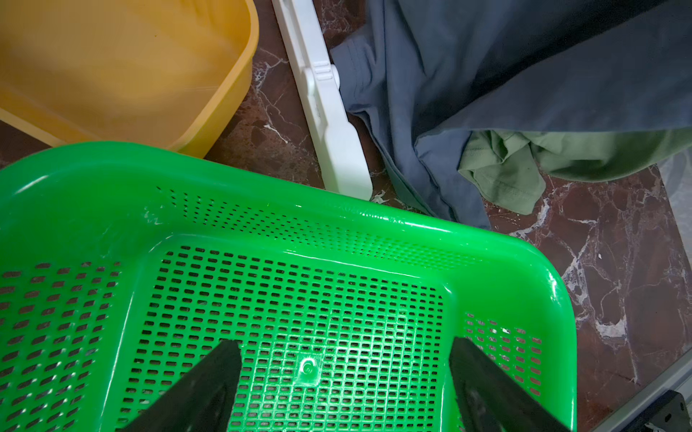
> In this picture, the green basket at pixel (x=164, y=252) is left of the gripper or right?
Going by the photo, left.
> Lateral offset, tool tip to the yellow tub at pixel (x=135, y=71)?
Estimate: 18.2 centimetres left.
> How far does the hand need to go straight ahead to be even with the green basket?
Around 10.5 centimetres forward.
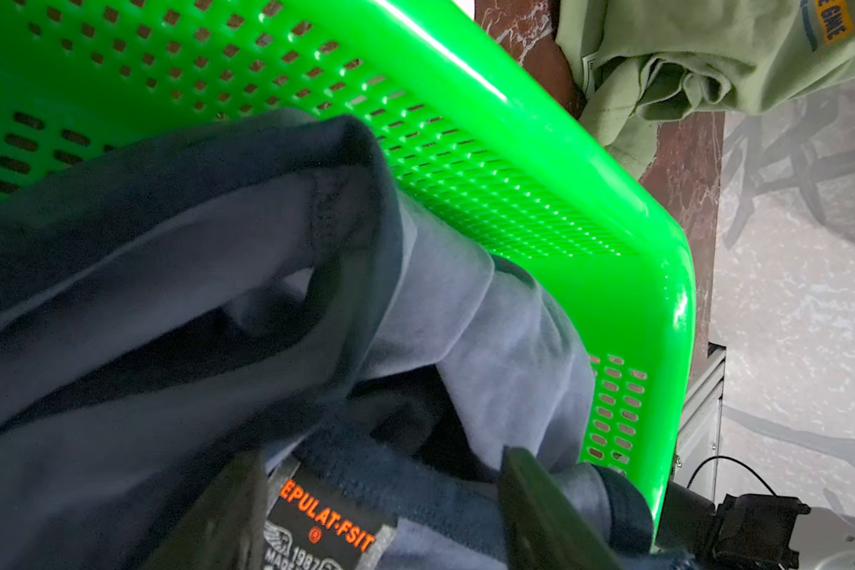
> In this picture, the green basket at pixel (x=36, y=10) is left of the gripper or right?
Going by the photo, left.
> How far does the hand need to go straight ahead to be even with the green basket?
Around 5.2 centimetres forward.
